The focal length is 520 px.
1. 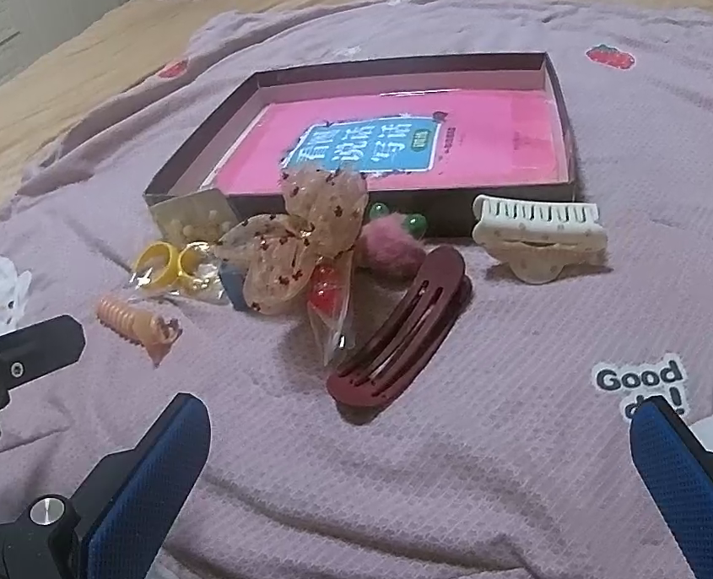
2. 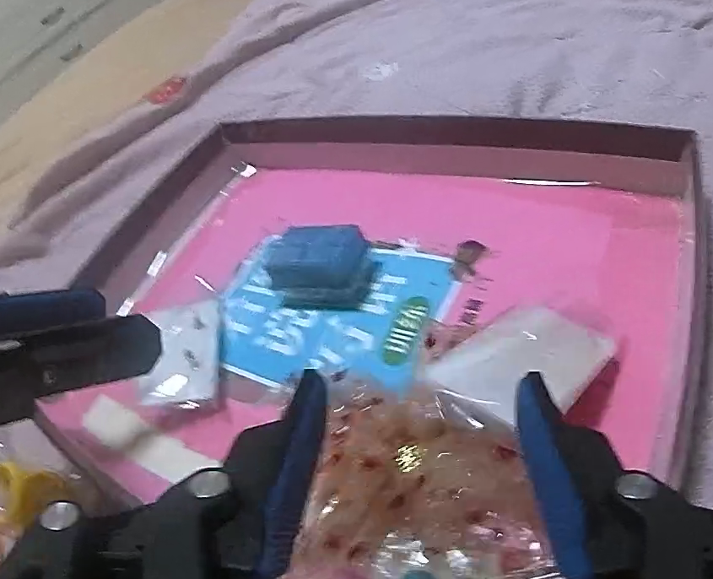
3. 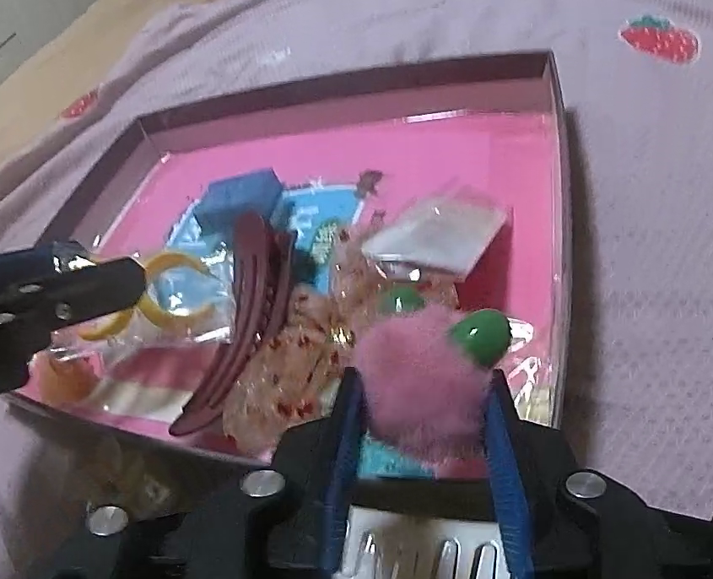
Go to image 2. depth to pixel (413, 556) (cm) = 15.5
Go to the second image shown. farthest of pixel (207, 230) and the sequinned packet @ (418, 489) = pixel (207, 230)
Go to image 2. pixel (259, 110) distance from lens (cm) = 40.8
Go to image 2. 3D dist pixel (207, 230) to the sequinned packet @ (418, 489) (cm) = 23.6
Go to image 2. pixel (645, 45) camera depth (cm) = 30.5
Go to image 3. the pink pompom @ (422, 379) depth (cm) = 11.4
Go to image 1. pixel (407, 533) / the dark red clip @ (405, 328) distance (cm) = 11.1
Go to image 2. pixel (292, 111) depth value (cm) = 39.2
